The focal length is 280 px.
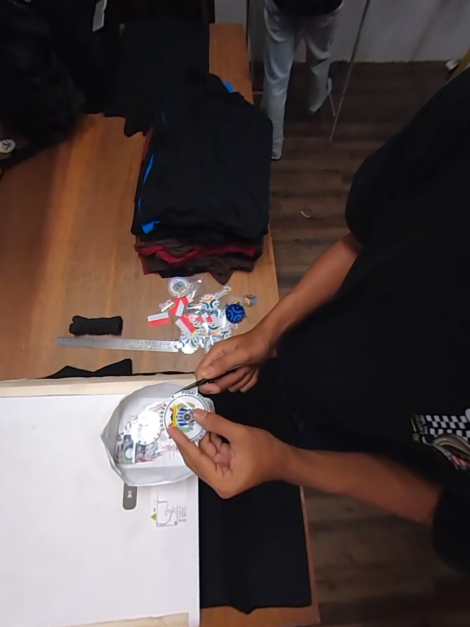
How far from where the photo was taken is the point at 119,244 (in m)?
0.84

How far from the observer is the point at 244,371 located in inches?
16.07

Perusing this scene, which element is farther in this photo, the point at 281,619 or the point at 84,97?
the point at 84,97

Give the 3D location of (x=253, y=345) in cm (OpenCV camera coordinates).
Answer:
(2.6, 4.6, 39.6)

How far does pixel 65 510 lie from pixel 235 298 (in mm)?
575

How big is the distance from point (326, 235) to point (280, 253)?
33.5cm

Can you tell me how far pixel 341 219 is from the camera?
1.87 m

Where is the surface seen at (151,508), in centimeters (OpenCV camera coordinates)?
(-14.7, 34.4, 49.5)

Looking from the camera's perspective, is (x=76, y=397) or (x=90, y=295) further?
(x=90, y=295)

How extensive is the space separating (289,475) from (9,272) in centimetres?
92.5

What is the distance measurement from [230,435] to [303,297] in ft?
0.79

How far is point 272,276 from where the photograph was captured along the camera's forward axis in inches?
32.62

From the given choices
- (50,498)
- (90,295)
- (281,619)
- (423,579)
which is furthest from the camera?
(423,579)

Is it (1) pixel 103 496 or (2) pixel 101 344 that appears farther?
(2) pixel 101 344

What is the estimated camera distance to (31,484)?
50.3cm

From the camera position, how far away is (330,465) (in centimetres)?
35.1

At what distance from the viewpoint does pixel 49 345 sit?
74.5 cm

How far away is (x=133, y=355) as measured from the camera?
0.74 metres

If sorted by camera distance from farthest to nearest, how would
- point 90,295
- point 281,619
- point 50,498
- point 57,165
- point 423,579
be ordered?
point 423,579, point 57,165, point 90,295, point 281,619, point 50,498

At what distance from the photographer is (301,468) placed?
1.109ft

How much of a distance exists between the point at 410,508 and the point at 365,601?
1.38 metres

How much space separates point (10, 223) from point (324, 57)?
1.95 meters

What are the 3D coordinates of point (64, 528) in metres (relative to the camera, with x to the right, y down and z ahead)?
(-0.294, 0.370, 0.483)
